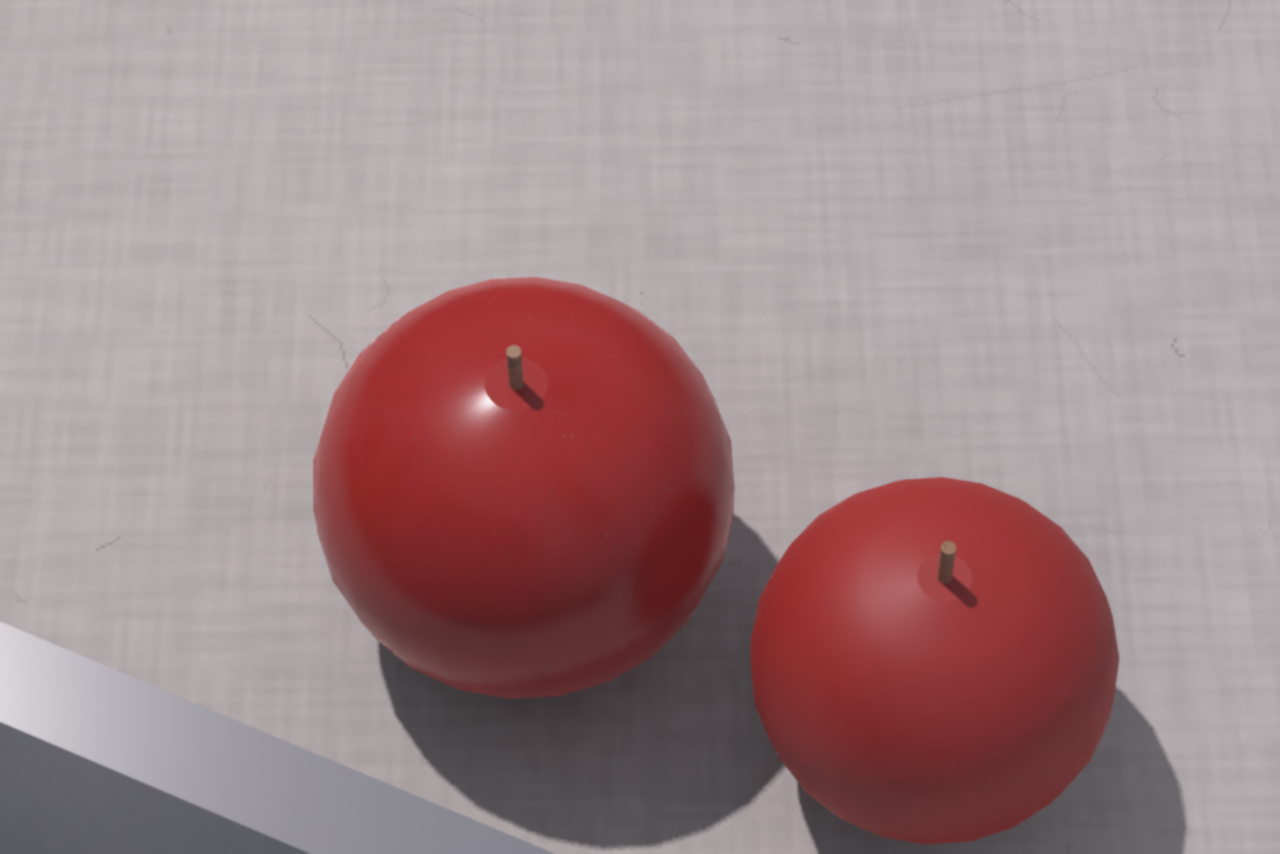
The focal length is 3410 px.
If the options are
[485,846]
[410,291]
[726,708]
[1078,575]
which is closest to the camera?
[485,846]

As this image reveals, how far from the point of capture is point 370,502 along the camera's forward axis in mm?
584

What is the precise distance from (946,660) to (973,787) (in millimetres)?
23

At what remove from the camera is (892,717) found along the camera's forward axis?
570 millimetres

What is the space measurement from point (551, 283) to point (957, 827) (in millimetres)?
119

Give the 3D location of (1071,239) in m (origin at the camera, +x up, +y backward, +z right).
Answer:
(0.037, -0.681, 0.086)

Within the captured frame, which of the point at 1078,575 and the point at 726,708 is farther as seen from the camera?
the point at 726,708

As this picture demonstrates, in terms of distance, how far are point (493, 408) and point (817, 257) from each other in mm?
120

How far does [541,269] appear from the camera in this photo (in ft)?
2.23

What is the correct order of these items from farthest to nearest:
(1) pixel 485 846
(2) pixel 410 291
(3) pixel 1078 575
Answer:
(2) pixel 410 291 > (3) pixel 1078 575 > (1) pixel 485 846

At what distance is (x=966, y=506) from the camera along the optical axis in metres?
0.58

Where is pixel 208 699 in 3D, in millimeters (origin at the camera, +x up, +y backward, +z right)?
(-50, -629, -80)

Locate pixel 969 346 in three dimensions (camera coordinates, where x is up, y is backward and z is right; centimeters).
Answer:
(1.6, -66.8, 6.5)

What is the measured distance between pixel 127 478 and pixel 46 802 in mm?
261

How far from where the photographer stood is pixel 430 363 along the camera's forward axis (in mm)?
587

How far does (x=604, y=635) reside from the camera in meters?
0.59

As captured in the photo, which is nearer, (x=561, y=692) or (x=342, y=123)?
(x=561, y=692)

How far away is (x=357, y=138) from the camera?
69.6cm

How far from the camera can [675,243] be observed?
26.84 inches

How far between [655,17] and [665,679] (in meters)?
0.15

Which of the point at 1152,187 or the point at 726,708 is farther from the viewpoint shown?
the point at 1152,187

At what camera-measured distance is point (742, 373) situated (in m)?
0.67

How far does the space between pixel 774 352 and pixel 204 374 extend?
0.11 metres
